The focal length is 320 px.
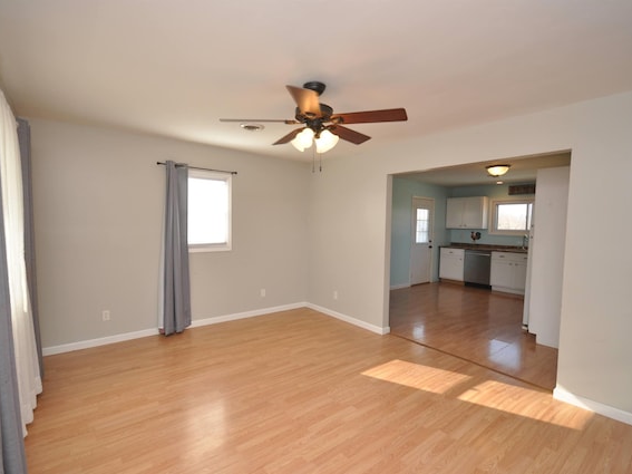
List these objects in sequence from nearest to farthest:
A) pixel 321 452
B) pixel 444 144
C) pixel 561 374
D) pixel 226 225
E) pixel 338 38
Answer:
pixel 338 38 → pixel 321 452 → pixel 561 374 → pixel 444 144 → pixel 226 225

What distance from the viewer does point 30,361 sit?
2556mm

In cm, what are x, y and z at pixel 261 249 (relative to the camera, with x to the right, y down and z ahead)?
(-87, 19, 513)

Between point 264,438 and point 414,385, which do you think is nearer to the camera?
point 264,438

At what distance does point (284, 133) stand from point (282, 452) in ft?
9.97

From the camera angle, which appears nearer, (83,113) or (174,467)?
(174,467)

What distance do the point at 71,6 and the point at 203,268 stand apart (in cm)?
338

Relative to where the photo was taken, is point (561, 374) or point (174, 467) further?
point (561, 374)

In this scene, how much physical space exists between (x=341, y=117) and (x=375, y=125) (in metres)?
1.27

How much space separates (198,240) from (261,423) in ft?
9.28

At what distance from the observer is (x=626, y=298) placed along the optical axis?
2.43m

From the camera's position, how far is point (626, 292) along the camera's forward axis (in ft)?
7.96

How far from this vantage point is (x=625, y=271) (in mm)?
2429

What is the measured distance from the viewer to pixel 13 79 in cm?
244

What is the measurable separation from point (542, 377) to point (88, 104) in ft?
16.4

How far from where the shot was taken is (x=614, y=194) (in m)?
2.46

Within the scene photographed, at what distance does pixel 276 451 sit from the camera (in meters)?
2.11

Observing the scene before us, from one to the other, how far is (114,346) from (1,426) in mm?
2748

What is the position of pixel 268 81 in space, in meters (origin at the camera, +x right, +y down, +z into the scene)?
(-0.35, -1.13, 2.35)

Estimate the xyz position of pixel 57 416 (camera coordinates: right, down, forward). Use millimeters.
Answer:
(-1949, 1352, 2446)

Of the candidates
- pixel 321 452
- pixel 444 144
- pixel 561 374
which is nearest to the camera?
pixel 321 452

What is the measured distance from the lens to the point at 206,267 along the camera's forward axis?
4.58 metres

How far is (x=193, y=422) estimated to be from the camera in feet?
7.89
